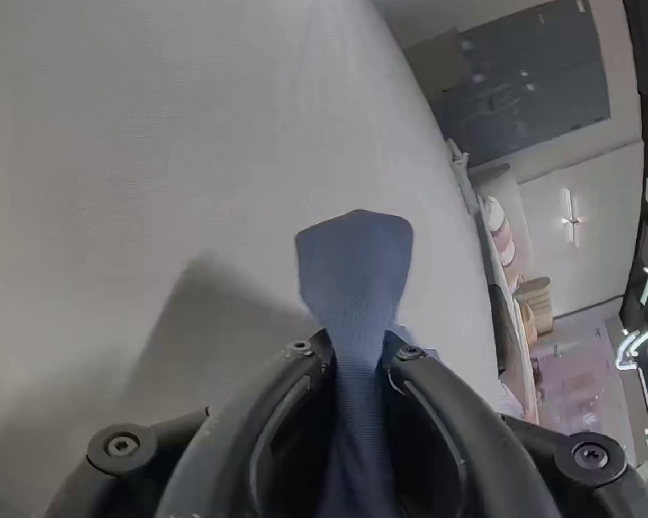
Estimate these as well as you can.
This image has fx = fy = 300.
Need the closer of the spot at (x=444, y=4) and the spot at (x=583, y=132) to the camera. The spot at (x=444, y=4).
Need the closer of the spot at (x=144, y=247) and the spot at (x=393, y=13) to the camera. The spot at (x=144, y=247).
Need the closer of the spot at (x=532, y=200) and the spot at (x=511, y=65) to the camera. The spot at (x=511, y=65).
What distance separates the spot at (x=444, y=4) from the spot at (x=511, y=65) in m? 0.88 m.
